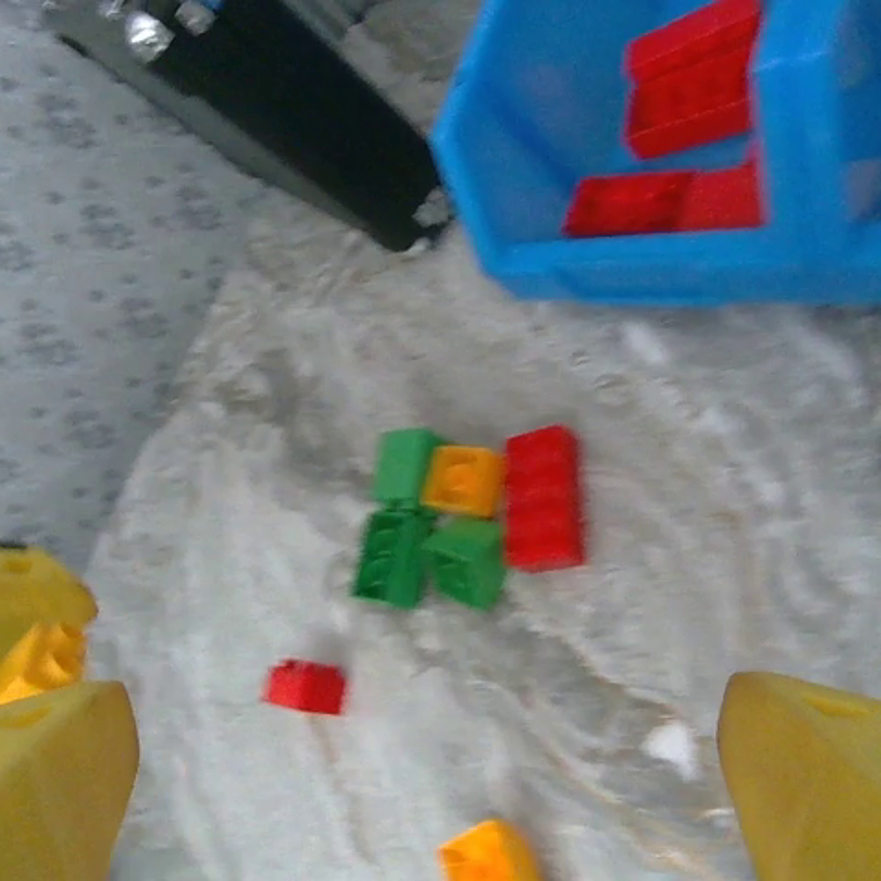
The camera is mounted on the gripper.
Please check if the fingers are aligned to the red lego located at x=542, y=468 within 2 inches. (yes/no) -> No
Is the blue bin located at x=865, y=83 located at the right of the gripper, in this picture? (yes/no) -> Yes
Depth of the red lego located at x=542, y=468 from the viewer, in inches? Tell me briefly. -> It's about 13.1 inches away.
